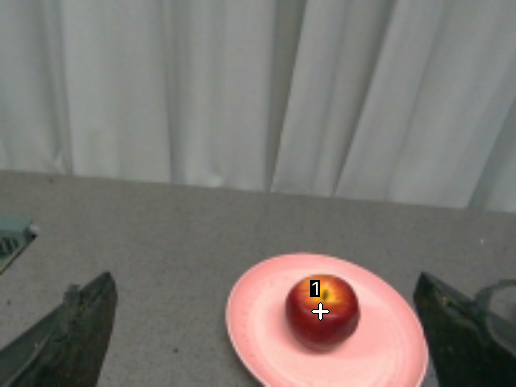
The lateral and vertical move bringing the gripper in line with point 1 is 0.086m to the right and 0.201m down.
